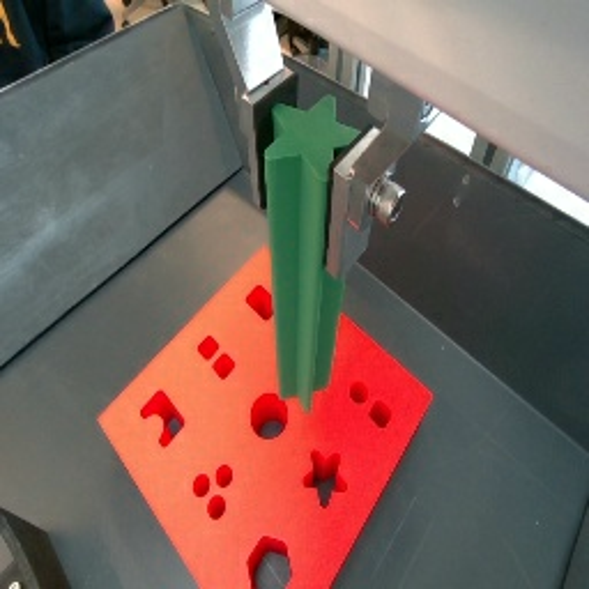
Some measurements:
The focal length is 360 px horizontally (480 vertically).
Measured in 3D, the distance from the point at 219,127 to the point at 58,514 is 43.0 centimeters.
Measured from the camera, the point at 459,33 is 6.5 centimeters away.
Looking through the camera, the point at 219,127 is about 55.8 centimeters away.
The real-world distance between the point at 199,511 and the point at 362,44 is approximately 29.3 centimeters.
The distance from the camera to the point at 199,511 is 29.6 centimeters.
